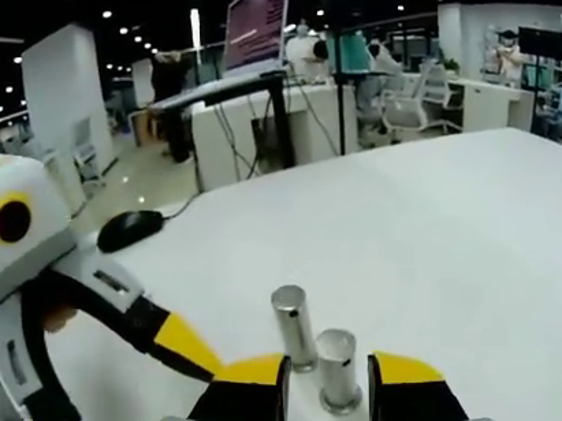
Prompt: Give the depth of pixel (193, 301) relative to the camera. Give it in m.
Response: 0.256 m.

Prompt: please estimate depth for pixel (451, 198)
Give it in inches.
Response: 13.7 in.

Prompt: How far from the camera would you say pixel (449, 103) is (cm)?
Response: 304.5 cm.

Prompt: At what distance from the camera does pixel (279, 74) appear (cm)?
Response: 50.4 cm.

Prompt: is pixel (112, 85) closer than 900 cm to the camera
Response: Yes.

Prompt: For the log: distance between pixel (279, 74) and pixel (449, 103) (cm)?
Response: 348.1 cm.

